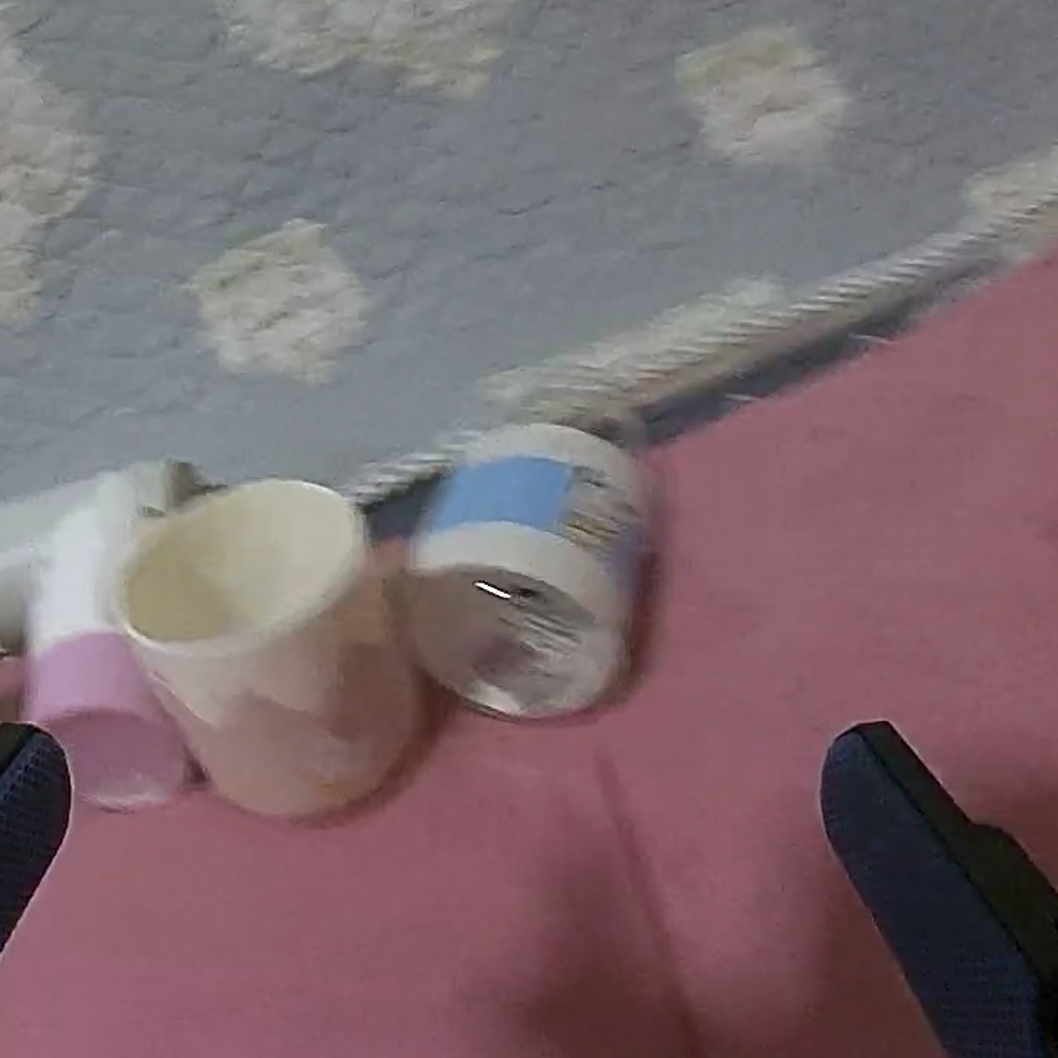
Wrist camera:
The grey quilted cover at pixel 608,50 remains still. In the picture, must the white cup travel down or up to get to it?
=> up
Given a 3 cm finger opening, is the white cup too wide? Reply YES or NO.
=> YES
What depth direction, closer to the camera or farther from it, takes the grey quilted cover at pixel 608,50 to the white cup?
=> closer
